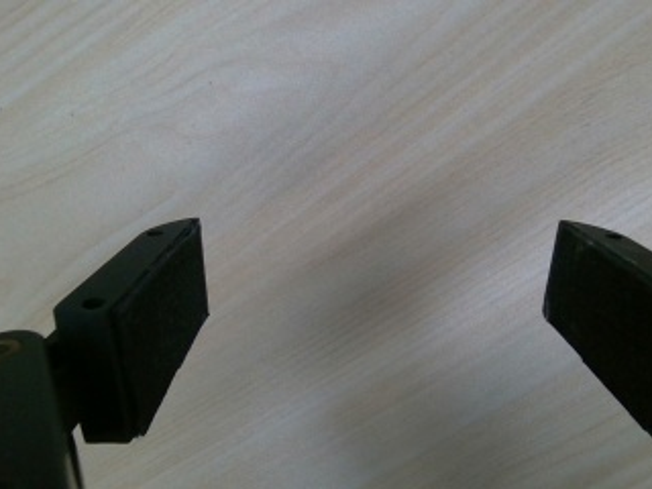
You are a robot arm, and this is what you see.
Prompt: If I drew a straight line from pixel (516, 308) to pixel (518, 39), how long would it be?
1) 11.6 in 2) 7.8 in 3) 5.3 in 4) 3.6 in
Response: 4

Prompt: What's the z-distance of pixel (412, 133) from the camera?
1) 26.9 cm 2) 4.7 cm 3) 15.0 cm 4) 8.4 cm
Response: 3

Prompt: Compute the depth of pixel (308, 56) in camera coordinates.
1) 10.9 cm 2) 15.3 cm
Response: 2

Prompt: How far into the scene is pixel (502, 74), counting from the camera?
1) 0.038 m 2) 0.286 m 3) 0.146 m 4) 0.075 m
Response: 3

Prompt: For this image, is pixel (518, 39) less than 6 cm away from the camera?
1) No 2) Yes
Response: 1

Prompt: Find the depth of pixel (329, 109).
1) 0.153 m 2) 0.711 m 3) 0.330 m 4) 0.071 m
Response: 1

